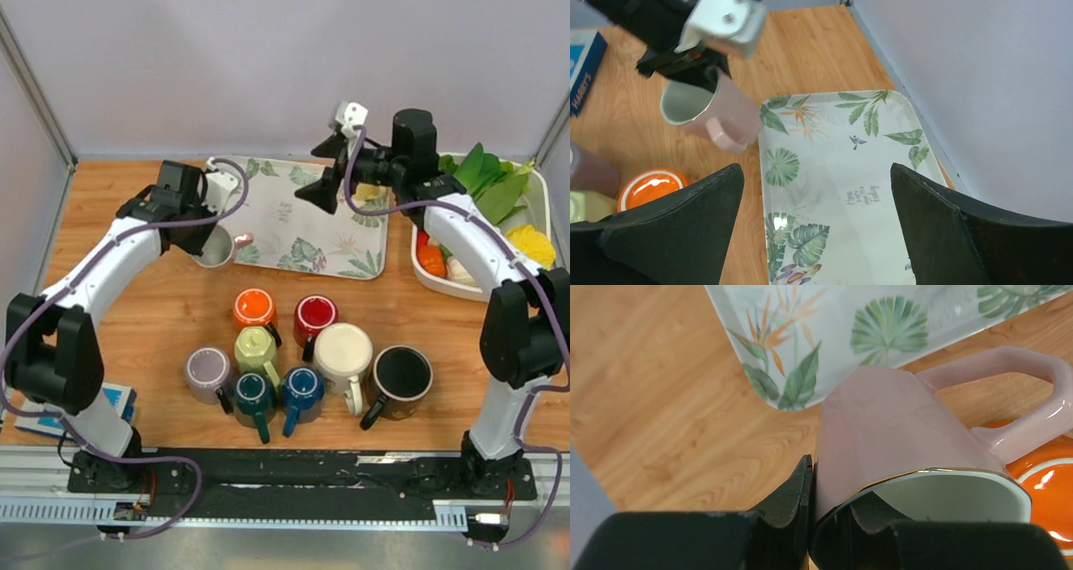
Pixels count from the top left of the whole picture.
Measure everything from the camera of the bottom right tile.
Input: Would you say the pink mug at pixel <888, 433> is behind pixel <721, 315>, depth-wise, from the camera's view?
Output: Nope.
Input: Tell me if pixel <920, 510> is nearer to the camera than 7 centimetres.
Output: Nope.
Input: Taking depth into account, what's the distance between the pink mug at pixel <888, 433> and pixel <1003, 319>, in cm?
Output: 18.6 centimetres.
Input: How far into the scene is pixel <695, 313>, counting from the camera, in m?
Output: 0.292 metres.
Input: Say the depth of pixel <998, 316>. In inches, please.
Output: 8.3 inches.
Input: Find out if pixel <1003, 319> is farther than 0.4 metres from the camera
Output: Nope.
